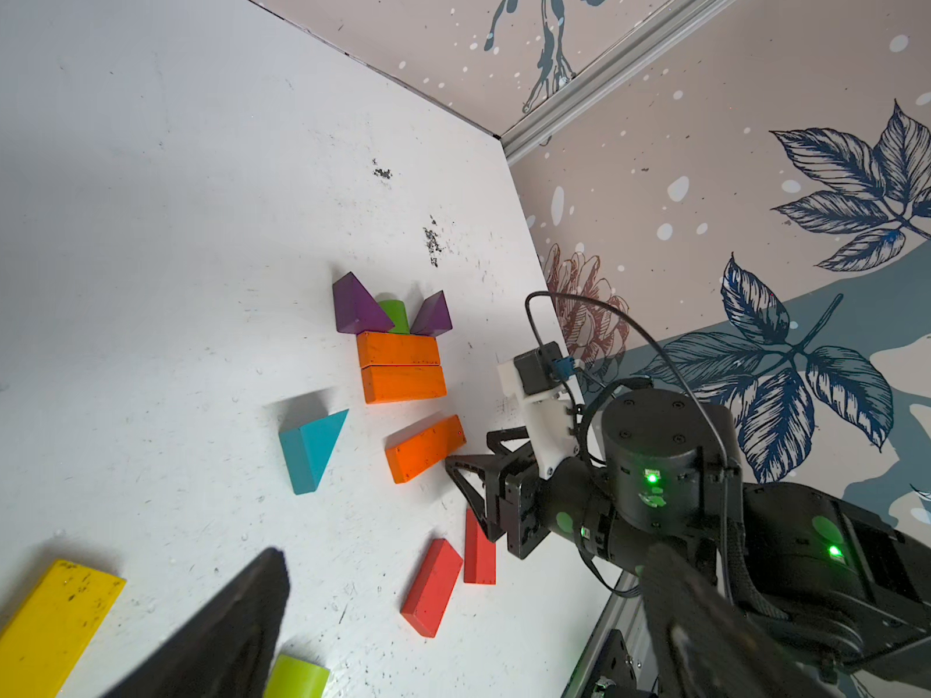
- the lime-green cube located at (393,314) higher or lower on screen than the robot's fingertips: higher
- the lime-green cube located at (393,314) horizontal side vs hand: left
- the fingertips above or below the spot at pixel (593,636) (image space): above
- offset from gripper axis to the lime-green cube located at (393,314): left by 6.6 cm, then down by 5.9 cm
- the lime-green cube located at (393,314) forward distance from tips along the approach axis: 28.1 cm
